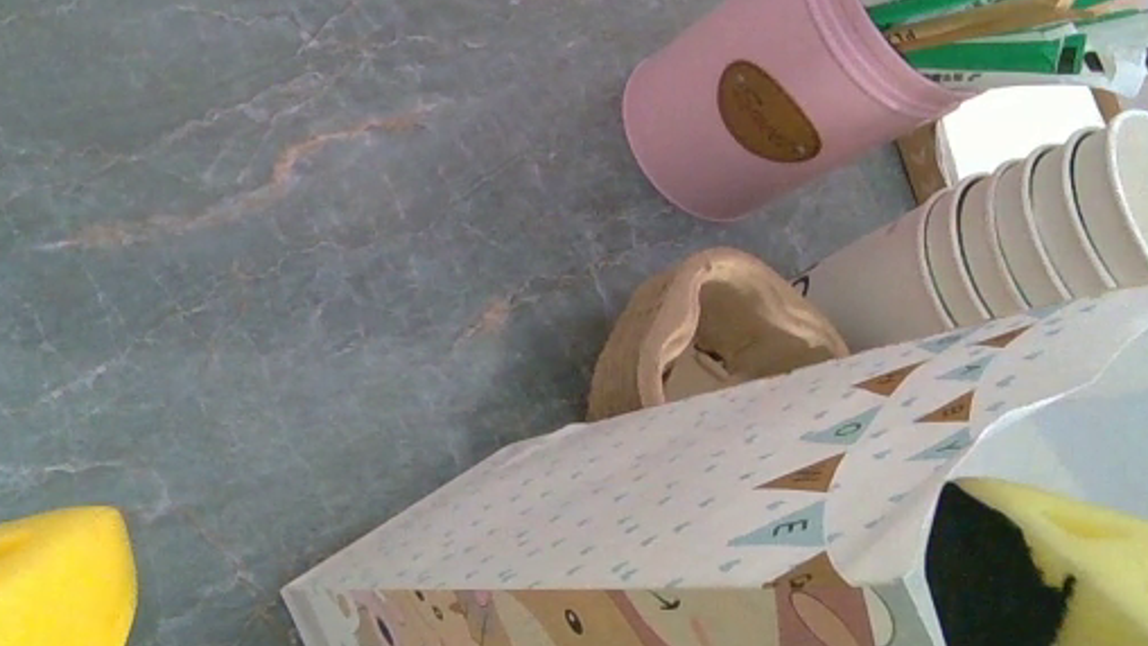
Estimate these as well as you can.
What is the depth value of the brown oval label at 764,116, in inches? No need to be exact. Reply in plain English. From where the picture was taken, the brown oval label at 764,116 is about 16 in away.
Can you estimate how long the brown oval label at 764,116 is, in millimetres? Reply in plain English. The span of the brown oval label at 764,116 along its longest direction is 55 mm.
